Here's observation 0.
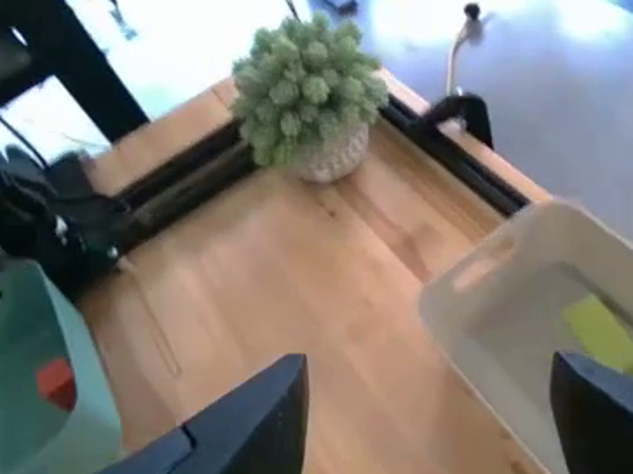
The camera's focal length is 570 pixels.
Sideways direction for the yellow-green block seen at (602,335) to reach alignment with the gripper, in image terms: left.
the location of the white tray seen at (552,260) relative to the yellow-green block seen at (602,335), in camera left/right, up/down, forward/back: 2.5 cm to the left, 5.6 cm up and 3.9 cm forward
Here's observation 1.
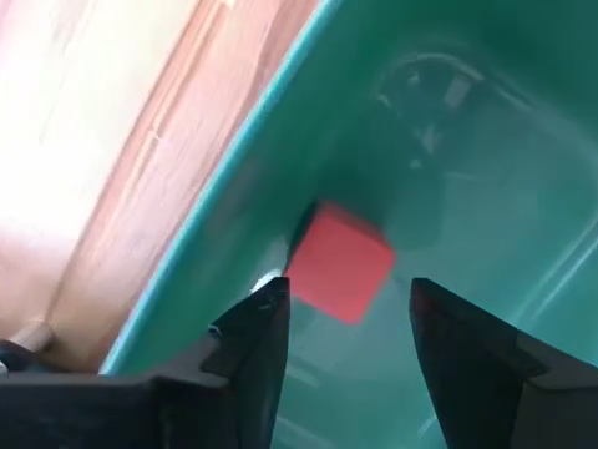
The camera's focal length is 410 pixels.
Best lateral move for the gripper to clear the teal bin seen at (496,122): left.
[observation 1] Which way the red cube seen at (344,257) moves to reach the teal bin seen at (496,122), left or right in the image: right.
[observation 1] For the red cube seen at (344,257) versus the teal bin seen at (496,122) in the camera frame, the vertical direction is down.
